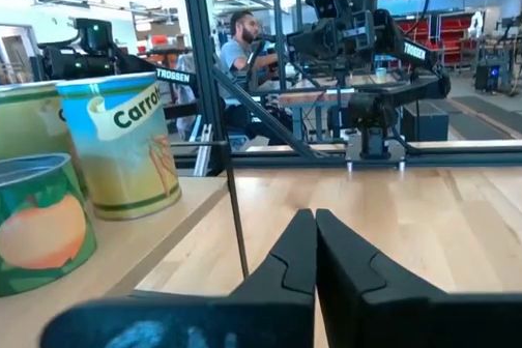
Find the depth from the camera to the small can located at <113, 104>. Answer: Around 21.9 cm.
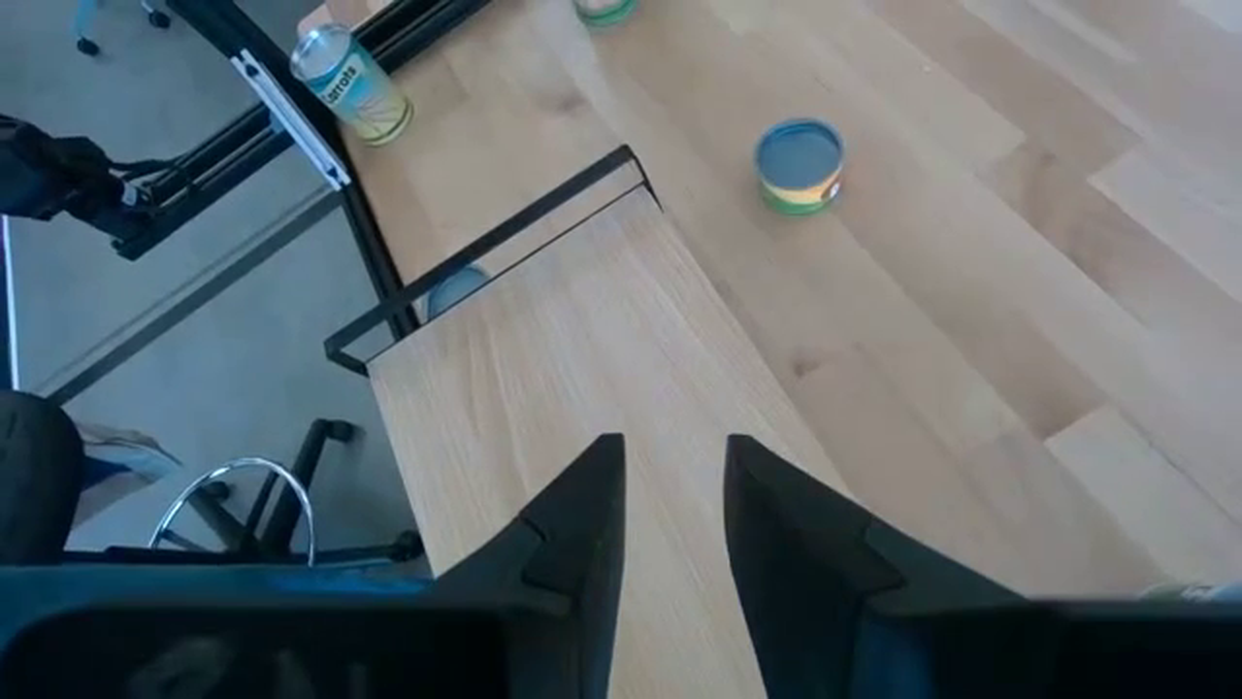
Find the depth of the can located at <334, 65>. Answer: Around 57.8 cm.
